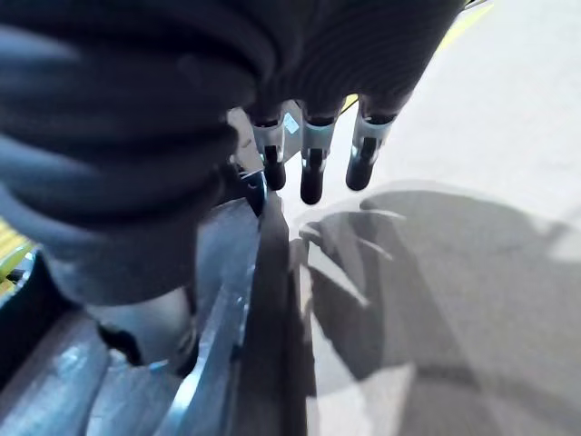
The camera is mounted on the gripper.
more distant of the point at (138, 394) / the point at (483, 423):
the point at (138, 394)
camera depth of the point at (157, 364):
8.3 cm
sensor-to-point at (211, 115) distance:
5.6 cm
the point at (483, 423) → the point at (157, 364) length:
8.5 cm
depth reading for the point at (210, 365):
8.9 cm
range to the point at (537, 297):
7.8 cm
